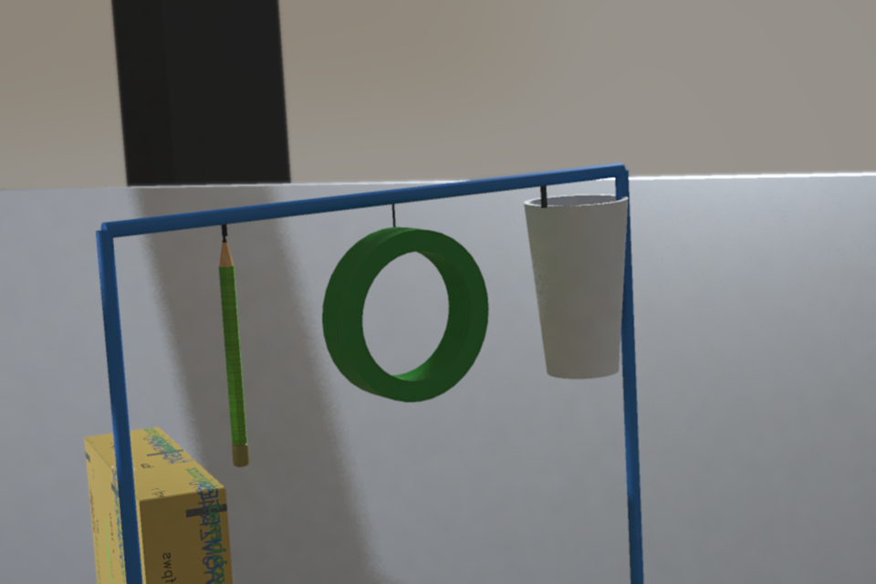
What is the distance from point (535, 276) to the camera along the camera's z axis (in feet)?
3.51

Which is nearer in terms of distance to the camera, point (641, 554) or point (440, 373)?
point (440, 373)

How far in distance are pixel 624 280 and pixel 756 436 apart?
47.7cm

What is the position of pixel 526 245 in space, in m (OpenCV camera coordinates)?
(0.082, -0.044, 1.560)

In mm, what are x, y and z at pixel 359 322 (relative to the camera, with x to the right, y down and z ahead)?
(-44, 17, 950)

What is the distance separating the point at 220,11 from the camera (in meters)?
4.16

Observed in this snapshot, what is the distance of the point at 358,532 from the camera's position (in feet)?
5.51

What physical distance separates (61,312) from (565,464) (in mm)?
571

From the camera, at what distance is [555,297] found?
3.464ft

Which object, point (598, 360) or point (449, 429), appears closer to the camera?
point (598, 360)

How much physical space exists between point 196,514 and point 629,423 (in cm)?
28.6

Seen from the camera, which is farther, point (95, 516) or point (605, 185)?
point (605, 185)

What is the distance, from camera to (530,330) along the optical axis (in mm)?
1572

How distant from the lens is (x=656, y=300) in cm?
152.1

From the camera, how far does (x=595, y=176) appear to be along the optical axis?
3.472ft

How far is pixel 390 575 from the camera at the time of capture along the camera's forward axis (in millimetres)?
1673

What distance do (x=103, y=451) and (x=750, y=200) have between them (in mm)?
629

